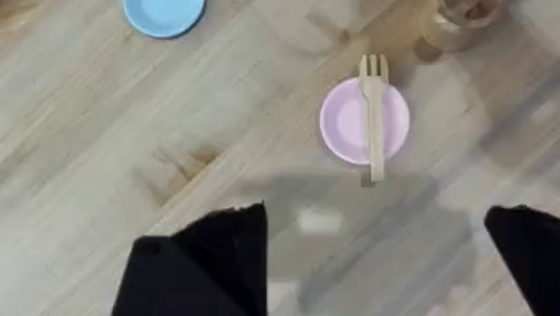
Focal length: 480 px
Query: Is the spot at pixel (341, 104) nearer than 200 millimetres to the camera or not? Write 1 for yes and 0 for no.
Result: 0
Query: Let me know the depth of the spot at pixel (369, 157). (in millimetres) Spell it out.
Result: four hundred thirty-three millimetres
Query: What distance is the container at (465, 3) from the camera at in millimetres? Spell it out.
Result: four hundred forty-five millimetres
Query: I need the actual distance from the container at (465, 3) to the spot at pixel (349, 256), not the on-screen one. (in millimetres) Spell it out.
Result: two hundred fifty millimetres
